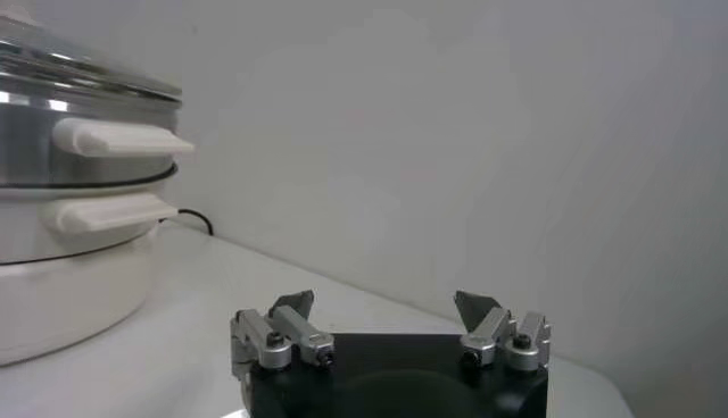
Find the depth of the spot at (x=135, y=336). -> 353 mm
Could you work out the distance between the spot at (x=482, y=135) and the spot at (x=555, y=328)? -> 270 mm
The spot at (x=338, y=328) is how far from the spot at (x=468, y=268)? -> 196 mm
